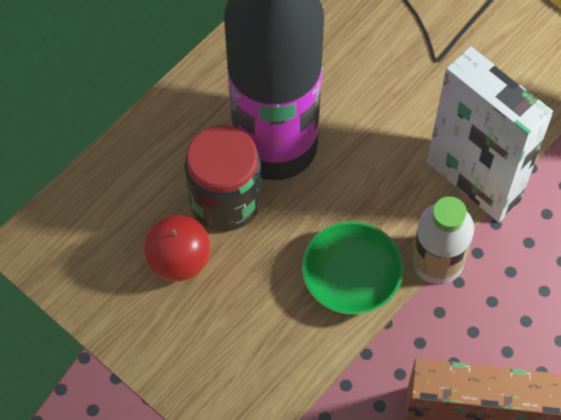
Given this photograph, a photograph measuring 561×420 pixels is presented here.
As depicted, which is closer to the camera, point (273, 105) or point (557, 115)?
point (273, 105)

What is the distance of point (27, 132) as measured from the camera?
89.04 inches

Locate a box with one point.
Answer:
[486,133]

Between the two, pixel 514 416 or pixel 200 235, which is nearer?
pixel 514 416

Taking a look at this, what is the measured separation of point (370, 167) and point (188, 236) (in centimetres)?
21.4

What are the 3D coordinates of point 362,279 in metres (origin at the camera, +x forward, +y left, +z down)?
(1.358, -0.080, 0.068)

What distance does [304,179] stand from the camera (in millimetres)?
1409

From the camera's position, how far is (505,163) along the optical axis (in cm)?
129.0

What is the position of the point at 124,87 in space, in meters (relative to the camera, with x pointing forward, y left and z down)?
(2.297, 0.258, -0.202)

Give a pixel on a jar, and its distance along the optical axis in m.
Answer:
(223, 178), 1.298 m

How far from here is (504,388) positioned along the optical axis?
122.7cm

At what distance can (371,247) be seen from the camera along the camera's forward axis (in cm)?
136.8

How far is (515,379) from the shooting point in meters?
1.231

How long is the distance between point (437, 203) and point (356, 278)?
13.2cm

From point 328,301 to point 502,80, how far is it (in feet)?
0.892

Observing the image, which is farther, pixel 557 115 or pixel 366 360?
pixel 557 115

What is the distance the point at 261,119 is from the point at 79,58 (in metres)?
1.086

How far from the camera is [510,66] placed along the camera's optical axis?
146.6cm

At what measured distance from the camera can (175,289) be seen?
135.8 cm
